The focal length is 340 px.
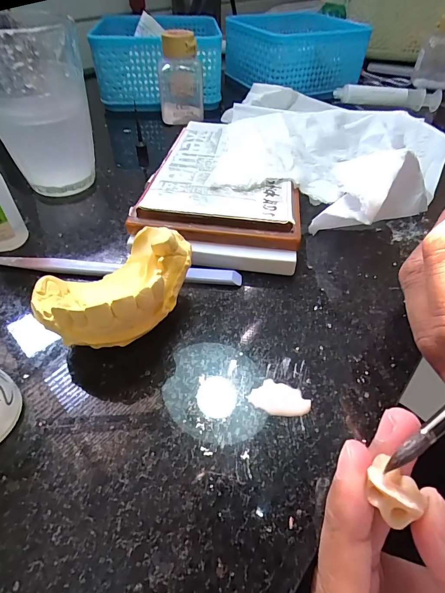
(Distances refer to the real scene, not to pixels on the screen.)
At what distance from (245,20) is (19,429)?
1.521 feet

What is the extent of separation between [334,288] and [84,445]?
138 mm

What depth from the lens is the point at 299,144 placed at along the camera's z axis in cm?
26.0

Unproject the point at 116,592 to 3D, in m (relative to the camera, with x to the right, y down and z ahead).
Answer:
(-0.030, 0.084, 0.097)

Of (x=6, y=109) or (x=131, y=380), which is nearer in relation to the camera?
(x=131, y=380)

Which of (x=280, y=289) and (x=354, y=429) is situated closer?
(x=354, y=429)

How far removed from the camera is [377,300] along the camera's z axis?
17.9cm

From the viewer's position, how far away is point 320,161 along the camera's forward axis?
25.6 centimetres

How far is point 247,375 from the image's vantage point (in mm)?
146

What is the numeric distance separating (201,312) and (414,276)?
94mm

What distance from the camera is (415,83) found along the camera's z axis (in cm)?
42.3

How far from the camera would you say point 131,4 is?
0.53m

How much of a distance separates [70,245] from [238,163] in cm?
12.2

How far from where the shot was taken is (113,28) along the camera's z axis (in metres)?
0.41

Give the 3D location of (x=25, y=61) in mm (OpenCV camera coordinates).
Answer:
(-104, -124, 180)

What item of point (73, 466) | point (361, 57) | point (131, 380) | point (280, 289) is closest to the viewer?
point (73, 466)

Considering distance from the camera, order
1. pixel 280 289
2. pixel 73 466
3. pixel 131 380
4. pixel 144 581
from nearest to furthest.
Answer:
pixel 144 581
pixel 73 466
pixel 131 380
pixel 280 289

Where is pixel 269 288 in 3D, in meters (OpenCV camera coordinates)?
(0.026, -0.005, 0.184)

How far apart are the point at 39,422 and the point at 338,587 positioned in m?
0.11

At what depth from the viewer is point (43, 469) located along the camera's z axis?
0.12 meters

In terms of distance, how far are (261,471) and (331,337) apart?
0.229 feet

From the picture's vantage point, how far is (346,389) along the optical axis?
5.63 inches

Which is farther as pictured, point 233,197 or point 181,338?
point 233,197
